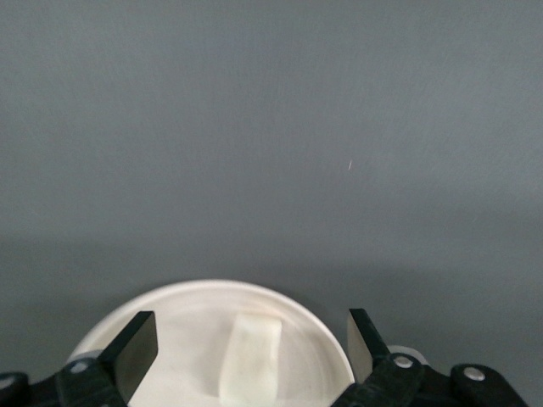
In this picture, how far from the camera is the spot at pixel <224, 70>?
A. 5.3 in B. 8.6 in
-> B.
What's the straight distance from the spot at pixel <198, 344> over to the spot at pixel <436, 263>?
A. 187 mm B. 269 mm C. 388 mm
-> A.
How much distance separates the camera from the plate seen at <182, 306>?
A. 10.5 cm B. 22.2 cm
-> B.
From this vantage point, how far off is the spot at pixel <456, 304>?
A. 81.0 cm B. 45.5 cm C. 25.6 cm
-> C.
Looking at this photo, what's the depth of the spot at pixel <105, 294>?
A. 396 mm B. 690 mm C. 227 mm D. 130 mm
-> C.
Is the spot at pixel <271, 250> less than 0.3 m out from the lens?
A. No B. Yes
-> B.
